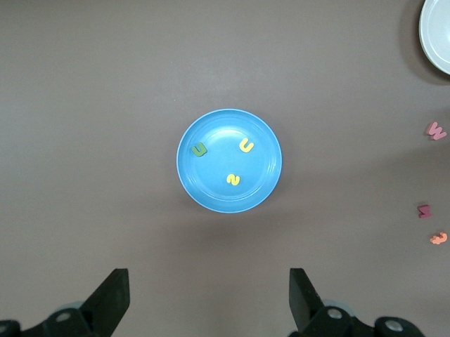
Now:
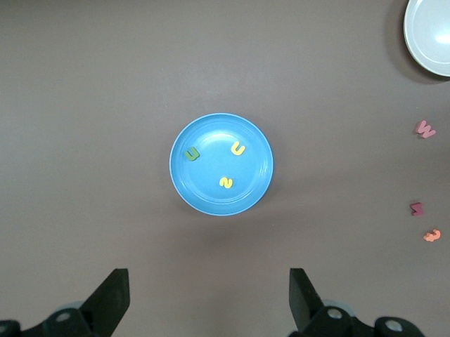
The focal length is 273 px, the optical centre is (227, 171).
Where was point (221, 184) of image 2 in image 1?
[228, 181]
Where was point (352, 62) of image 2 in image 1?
[365, 61]
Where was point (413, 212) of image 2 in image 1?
[421, 214]
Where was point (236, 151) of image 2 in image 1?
[244, 148]
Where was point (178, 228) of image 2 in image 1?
[183, 224]
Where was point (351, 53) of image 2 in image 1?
[364, 51]
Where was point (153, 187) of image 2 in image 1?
[159, 183]
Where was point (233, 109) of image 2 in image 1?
[243, 105]
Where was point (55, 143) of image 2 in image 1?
[60, 135]
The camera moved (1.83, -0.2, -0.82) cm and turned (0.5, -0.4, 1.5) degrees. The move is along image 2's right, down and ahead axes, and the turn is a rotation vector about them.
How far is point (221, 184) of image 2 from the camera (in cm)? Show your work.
Same point in image 1: (228, 181)
Lens distortion: small
With the camera's turn undone = (228, 181) rotated by (-0.5, 0.4, -1.5) degrees = (230, 183)
Shift in x = 230 − 221 = 9 px, too small to triangulate
Depth ≈ 53.9 cm
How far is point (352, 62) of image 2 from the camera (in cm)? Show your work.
Same point in image 1: (365, 61)
Lens distortion: small
With the camera's turn undone = (365, 61) rotated by (-0.5, 0.4, -1.5) degrees = (364, 60)
Shift in x = 364 − 352 = 12 px
Pixels from centre = 364 − 227 = 137 px
Depth = (focal length × move right − pixels from centre × move ahead) / shift = (273 × 1.83 − 137 × (-0.82)) / 12 = (499.59 − (-112.34)) / 12 = 611.93 / 12 = 51.0 cm
